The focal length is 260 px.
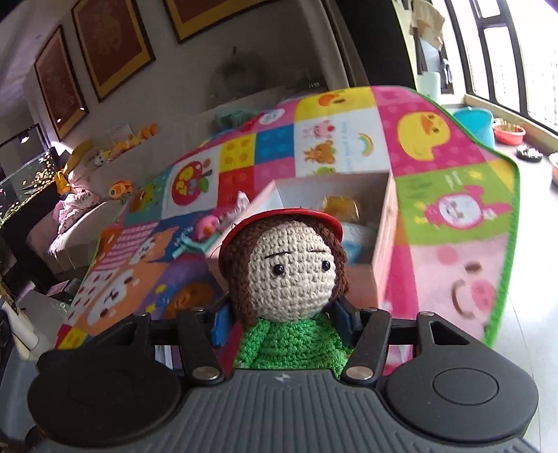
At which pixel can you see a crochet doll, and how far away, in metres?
(289, 275), 0.111 metres

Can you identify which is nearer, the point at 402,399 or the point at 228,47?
the point at 402,399

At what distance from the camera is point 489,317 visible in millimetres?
185

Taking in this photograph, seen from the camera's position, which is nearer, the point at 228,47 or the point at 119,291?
the point at 119,291

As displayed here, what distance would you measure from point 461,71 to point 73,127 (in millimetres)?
4710

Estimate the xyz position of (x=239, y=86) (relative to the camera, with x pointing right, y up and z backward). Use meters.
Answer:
(-0.232, 0.814, -1.230)

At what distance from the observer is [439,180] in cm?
39.2

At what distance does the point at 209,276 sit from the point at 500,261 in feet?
1.332

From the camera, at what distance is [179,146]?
139.1cm

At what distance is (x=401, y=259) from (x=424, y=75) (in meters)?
1.355

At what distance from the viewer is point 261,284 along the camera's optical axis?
0.112 meters

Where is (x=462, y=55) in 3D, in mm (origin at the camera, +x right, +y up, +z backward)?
(2426, 2439, -2210)

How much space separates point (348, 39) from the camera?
73.7 cm

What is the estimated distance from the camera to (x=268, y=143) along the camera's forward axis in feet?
1.945

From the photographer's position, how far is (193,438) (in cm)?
3.6

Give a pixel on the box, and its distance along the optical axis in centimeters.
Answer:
(384,216), 25.7 centimeters

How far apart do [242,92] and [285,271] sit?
1.393m

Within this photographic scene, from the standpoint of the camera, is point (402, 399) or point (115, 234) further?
point (115, 234)

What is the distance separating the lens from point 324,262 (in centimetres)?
11.7
